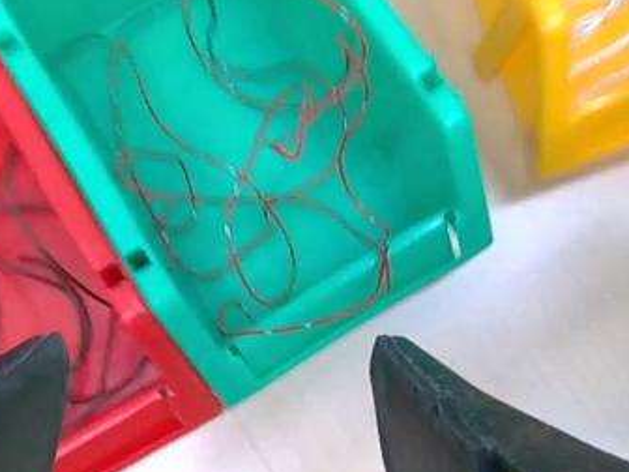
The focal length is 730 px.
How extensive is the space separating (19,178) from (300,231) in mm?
126

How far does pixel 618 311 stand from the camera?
314mm

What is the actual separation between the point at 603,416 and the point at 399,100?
15.5 cm

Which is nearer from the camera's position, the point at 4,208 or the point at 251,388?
the point at 251,388

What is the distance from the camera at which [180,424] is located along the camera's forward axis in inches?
10.69

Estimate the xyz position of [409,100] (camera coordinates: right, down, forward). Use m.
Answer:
(0.033, -0.048, 0.264)

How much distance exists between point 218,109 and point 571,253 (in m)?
0.162

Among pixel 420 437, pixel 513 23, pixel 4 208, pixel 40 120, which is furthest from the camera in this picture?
pixel 4 208

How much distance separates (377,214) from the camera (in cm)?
31.4

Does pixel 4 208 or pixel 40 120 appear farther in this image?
pixel 4 208

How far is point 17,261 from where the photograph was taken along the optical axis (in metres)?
0.308

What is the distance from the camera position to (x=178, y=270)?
1.013 feet

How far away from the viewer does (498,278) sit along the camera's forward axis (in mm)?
315

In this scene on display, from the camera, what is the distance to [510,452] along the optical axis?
86 millimetres

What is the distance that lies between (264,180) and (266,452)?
114mm

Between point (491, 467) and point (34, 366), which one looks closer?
point (491, 467)

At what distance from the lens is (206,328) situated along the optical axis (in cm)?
24.7

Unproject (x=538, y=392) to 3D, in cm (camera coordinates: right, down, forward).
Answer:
(9.1, 6.5, 30.7)

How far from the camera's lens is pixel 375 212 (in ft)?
1.031

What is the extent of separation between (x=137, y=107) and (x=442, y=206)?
138 mm

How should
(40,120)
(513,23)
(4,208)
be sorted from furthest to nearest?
(4,208) > (513,23) > (40,120)

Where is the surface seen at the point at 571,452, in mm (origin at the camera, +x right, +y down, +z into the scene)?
(30, 25, 87)

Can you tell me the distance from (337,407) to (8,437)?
0.208 metres
